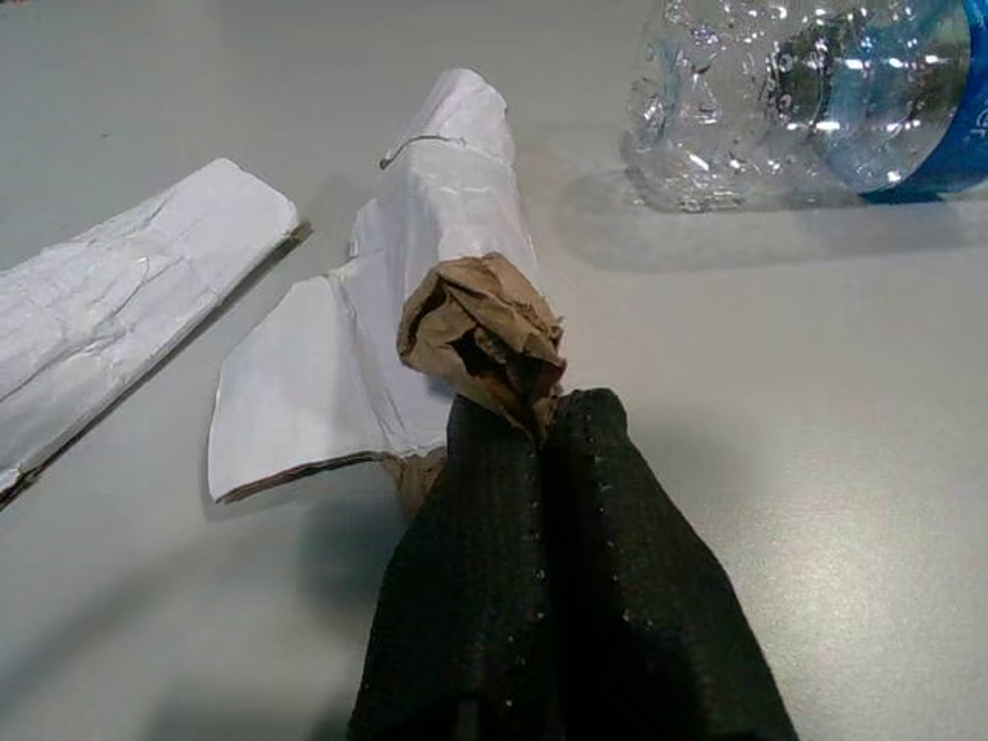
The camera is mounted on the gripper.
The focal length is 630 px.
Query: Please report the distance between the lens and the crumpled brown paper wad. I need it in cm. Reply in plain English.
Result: The crumpled brown paper wad has a depth from the camera of 8.1 cm.
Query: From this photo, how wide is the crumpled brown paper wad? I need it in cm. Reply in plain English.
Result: The crumpled brown paper wad is approximately 2.2 cm in width.
